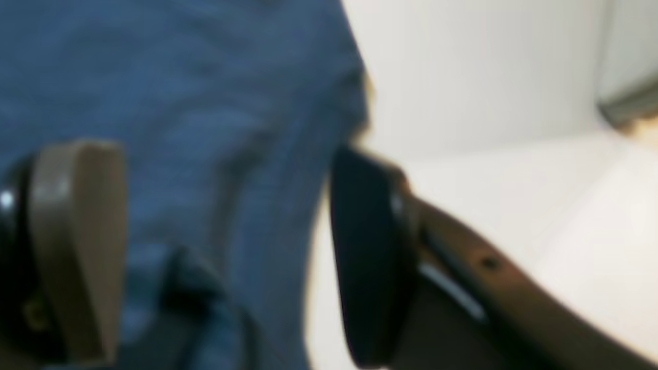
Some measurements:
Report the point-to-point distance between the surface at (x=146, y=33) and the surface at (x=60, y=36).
~3.8 centimetres
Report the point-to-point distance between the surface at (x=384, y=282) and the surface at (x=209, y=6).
~19.9 centimetres
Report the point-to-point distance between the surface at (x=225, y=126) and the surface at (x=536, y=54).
~17.2 centimetres
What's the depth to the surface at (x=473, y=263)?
~8.2 centimetres
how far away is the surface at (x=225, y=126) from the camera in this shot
~23.5 centimetres
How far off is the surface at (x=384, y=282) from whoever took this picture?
~9.2 centimetres
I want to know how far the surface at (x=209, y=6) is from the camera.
~25.0 centimetres
